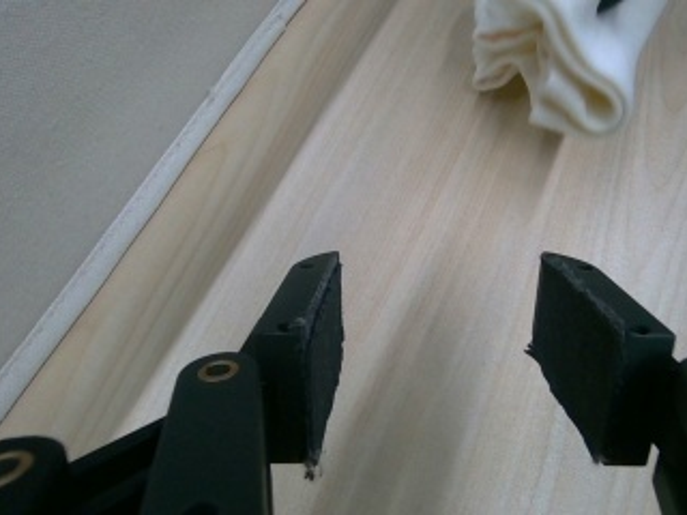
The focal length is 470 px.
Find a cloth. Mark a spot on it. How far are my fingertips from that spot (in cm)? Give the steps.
Where the fingertips would meet: pixel (439, 288), depth ≈ 11.4 cm
Cloth: pixel (561, 59), depth ≈ 15.3 cm
Forward = object depth - fingertip depth = 15.3 - 11.4 = 3.9 cm
Right of the fingertips ≈ 4.4 cm
Down from the fingertips ≈ -7.3 cm
Total distance = sqrt(forward^2 + right^2 + down^2) = sqrt(3.9^2 + 4.4^2 + (-7.3)^2) = 9.4 cm
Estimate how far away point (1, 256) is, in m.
0.13
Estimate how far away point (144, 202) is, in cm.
17.1
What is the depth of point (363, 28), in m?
0.21
